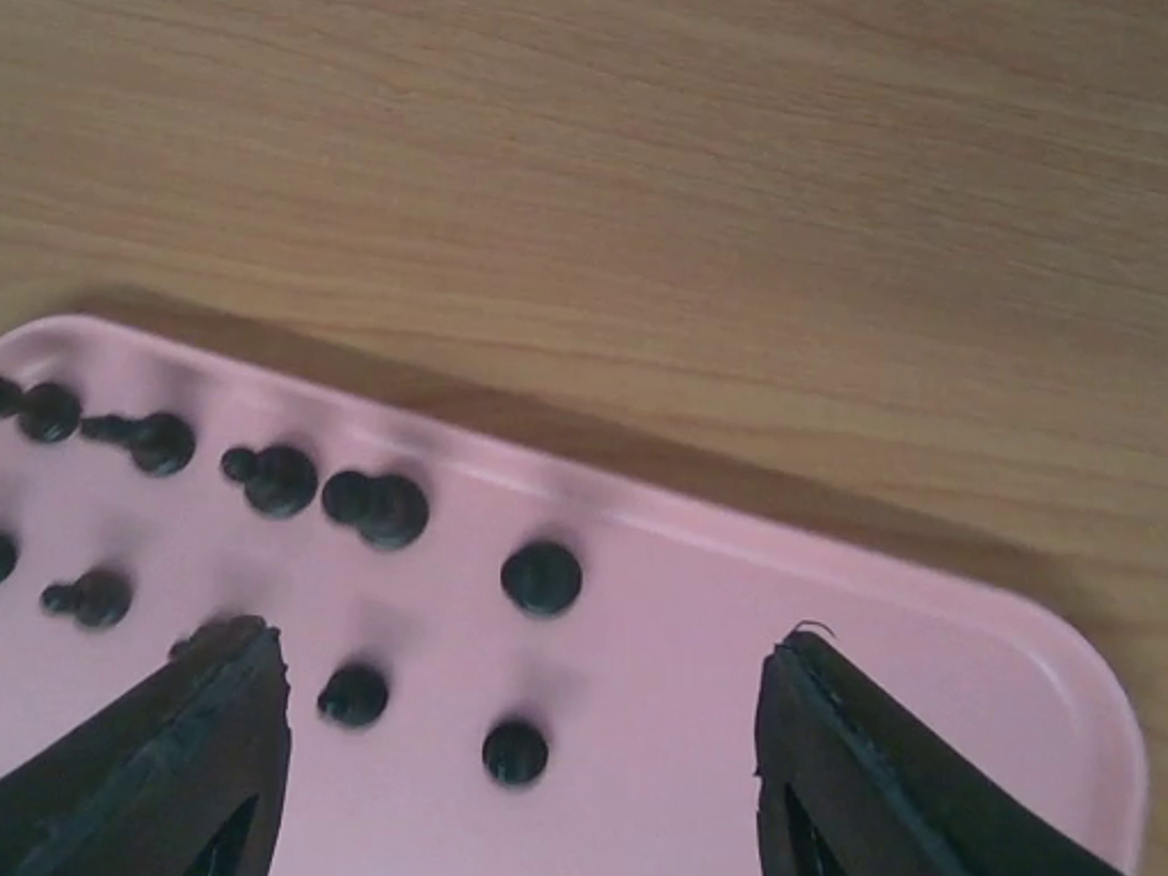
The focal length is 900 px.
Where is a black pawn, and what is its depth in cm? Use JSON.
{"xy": [515, 751], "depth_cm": 20.8}
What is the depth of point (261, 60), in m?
0.279
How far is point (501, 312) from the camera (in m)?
0.248
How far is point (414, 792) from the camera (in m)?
0.214
